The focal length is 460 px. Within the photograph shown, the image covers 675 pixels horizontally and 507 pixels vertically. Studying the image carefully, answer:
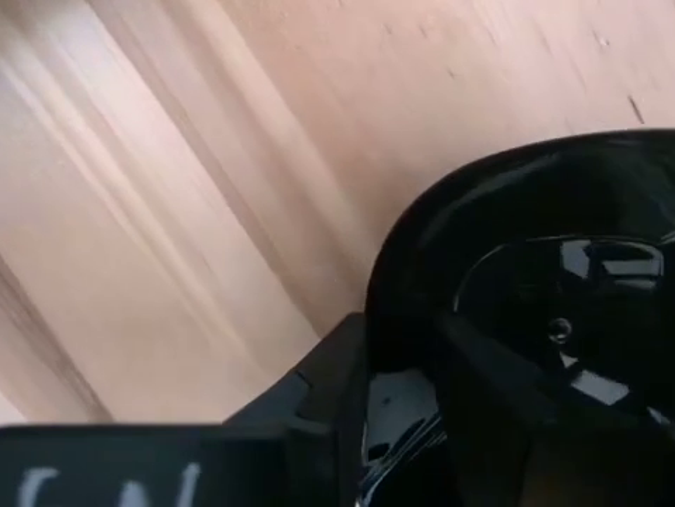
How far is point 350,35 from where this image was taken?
0.094 meters

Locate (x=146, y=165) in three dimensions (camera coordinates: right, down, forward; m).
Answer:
(-0.040, -0.018, 0.098)

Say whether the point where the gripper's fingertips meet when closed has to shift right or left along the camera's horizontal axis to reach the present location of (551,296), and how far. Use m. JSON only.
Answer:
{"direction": "right", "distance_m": 0.031}

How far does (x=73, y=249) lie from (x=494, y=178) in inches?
3.61

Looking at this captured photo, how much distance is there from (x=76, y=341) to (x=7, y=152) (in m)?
0.042

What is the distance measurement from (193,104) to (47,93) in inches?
1.14

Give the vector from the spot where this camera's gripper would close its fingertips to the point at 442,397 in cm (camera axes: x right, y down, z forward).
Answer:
(0.6, 1.0, -1.5)

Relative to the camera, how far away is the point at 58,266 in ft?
0.331

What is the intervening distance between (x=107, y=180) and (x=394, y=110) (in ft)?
0.205

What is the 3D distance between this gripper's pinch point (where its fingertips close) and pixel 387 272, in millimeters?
18

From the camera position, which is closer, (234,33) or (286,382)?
(286,382)

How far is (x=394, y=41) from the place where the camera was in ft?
0.310

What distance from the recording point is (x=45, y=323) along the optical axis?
10.3cm

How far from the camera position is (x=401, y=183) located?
0.328 ft

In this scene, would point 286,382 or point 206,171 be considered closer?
point 286,382

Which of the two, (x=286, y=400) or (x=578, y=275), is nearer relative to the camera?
(x=286, y=400)

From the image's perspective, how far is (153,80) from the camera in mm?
95

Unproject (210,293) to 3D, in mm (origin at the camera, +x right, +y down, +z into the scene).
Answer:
(-28, 9, 103)

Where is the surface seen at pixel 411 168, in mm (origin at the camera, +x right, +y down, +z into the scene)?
(16, -19, 100)

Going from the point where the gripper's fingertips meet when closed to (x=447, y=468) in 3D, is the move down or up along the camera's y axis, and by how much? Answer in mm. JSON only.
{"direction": "down", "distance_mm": 30}

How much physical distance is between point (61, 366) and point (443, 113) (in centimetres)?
10.2

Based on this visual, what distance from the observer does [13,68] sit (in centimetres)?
9.3

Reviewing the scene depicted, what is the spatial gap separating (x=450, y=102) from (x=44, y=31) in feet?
0.272

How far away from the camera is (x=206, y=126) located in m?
0.096

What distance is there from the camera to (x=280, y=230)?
3.98 inches
